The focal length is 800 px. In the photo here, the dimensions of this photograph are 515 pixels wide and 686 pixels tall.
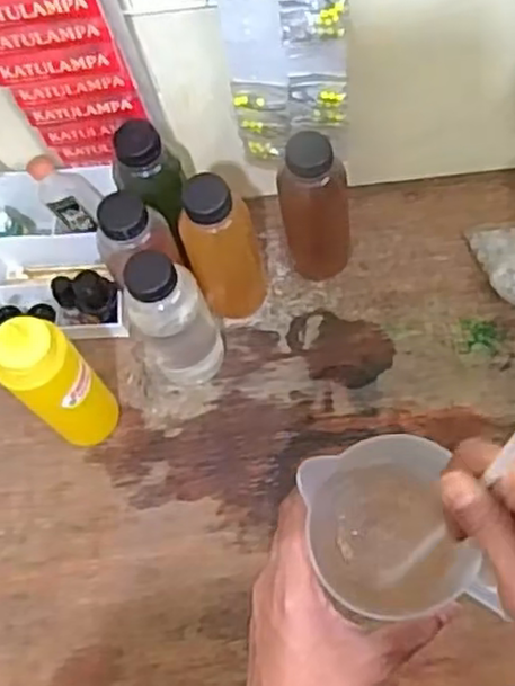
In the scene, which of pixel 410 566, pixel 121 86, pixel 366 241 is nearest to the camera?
pixel 410 566

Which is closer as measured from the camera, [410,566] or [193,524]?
[410,566]

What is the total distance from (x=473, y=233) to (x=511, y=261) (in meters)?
0.062

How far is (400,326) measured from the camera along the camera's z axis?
0.794 meters

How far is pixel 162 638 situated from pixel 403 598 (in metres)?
0.252

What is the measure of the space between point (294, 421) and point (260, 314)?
0.115m

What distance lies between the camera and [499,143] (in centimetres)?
79.4

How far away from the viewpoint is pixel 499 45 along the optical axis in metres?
0.694

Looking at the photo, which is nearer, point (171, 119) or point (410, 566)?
point (410, 566)

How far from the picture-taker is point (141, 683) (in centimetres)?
70.1

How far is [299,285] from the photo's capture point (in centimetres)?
82.0

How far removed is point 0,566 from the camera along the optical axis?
2.478 ft

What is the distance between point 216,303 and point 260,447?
0.470 ft

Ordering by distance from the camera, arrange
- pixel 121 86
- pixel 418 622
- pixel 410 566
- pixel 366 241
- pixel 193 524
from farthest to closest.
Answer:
1. pixel 366 241
2. pixel 193 524
3. pixel 121 86
4. pixel 410 566
5. pixel 418 622

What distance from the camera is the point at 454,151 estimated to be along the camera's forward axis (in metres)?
0.823

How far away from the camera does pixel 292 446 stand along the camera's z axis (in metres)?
0.763

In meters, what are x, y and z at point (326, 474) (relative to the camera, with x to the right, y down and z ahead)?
(0.043, 0.080, 0.497)

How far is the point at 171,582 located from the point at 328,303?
29.9cm

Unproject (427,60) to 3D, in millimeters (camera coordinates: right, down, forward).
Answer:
(166, -277, 749)

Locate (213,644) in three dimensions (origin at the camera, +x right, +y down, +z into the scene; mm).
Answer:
(-35, 252, 708)

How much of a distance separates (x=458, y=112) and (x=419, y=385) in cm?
28.0

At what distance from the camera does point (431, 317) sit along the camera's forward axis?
79.4 centimetres

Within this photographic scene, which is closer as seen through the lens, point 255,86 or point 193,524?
point 255,86
